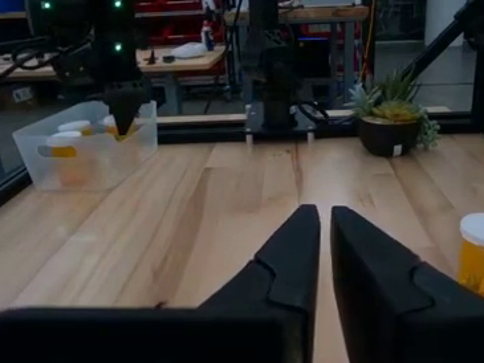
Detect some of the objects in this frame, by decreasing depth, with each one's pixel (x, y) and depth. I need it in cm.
- wooden workbench: [330, 13]; 212.6 cm
- potted succulent plant: [390, 123]; 63.6 cm
- clear plastic bin: [98, 162]; 58.2 cm

